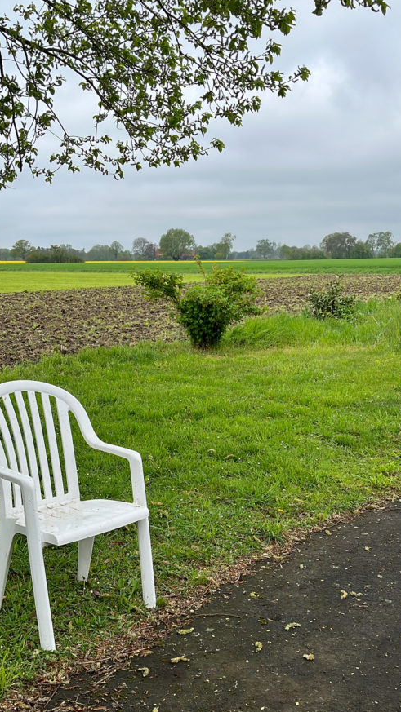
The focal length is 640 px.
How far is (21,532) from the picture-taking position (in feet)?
11.4

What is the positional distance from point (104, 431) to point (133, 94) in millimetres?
4360

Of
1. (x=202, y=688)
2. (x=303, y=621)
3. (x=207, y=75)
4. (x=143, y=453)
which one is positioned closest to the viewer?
(x=202, y=688)

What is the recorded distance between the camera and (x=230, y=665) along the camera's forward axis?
10.5 feet

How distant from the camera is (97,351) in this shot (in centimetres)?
1207

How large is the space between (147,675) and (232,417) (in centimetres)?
458

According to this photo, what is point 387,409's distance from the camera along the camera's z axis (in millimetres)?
8102

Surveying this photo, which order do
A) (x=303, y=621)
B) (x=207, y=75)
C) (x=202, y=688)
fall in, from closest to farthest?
(x=202, y=688) → (x=303, y=621) → (x=207, y=75)

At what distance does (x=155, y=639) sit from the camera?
349 centimetres

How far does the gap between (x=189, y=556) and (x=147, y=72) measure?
20.0ft

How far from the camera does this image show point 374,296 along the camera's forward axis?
22.1 meters

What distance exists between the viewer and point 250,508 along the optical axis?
5.25m

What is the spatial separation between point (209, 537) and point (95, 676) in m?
1.67

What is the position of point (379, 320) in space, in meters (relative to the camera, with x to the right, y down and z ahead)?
(4.17, -0.81, 14.76)

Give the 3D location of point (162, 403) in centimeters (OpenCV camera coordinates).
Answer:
(-47, 61, 810)

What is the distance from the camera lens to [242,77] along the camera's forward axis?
24.6ft

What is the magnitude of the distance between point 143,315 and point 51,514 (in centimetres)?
1649

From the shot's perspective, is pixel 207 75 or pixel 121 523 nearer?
pixel 121 523

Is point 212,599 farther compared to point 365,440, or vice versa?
point 365,440

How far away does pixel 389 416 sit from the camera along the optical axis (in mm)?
7834

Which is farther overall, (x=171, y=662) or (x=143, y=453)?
(x=143, y=453)

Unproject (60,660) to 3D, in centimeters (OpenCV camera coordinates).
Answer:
(-73, 160, 329)

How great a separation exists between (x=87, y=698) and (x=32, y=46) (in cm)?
747
